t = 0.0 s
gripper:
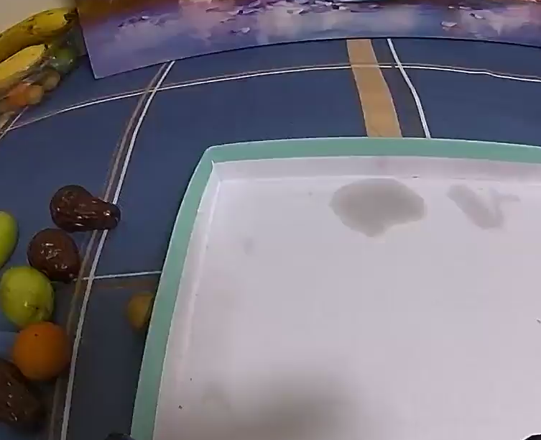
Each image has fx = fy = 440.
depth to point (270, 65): 16.7 inches
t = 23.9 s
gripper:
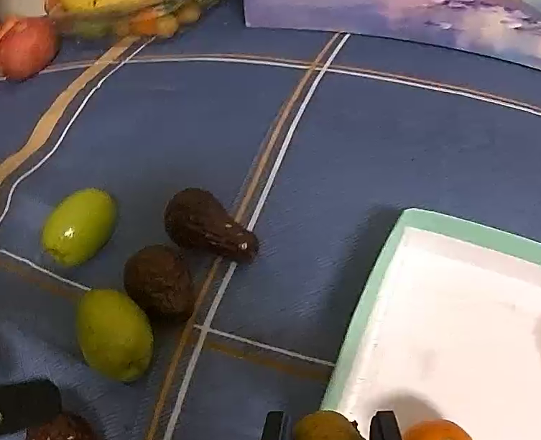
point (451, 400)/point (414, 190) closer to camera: point (451, 400)
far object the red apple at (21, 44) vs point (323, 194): the red apple at (21, 44)
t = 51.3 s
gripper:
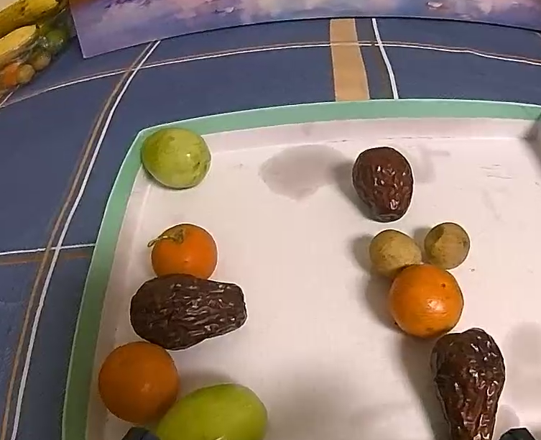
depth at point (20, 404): 8.3 inches
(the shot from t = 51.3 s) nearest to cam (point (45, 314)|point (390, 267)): point (390, 267)
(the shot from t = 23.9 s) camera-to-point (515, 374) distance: 6.9 inches
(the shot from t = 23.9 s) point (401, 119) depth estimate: 11.3 inches
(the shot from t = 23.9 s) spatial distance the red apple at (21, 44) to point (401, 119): 16.2 inches
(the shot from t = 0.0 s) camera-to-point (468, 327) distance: 8.3 inches
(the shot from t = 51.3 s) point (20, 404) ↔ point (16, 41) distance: 17.4 inches
